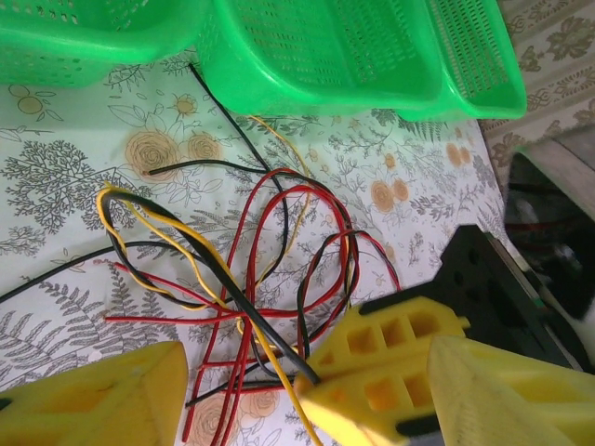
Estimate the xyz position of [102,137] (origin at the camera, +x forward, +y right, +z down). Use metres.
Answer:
(0.246, -0.136, -0.059)

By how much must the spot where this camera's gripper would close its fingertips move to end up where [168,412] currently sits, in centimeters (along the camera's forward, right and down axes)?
(-1.2, -3.2, 0.8)

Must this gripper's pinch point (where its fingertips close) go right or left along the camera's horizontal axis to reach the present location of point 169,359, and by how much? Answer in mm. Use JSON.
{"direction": "left", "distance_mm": 32}

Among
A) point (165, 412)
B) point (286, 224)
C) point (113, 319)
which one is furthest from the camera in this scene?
point (286, 224)

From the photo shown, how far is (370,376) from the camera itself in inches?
4.94

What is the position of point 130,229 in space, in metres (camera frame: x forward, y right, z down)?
(0.244, -0.115, 0.004)

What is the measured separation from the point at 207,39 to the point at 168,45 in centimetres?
9.5

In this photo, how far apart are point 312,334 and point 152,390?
0.821 ft

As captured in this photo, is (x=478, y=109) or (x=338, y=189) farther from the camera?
(x=478, y=109)

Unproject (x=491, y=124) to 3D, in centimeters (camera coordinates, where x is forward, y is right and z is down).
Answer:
(69.9, 37.1, -19.2)

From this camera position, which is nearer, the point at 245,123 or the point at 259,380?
the point at 259,380

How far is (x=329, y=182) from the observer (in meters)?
0.376

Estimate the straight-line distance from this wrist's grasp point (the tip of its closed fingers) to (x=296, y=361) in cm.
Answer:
4.2

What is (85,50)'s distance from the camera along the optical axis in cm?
15.7

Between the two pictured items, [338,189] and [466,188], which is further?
[466,188]

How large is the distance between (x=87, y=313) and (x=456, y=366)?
0.216 metres

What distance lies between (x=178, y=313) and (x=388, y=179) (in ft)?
0.964

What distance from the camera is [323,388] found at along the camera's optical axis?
0.127 metres

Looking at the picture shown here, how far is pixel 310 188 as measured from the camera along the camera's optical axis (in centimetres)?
34.0

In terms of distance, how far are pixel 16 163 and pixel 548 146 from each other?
263 mm

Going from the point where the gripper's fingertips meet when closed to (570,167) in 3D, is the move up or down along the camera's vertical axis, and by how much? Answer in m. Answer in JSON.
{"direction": "up", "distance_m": 0.049}

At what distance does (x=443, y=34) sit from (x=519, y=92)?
6.44 inches

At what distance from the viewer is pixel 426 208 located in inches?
18.86

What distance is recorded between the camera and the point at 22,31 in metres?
0.141

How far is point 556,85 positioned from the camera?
613mm

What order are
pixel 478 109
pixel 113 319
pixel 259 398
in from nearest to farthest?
pixel 113 319 < pixel 259 398 < pixel 478 109

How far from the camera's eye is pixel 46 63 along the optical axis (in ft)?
0.615
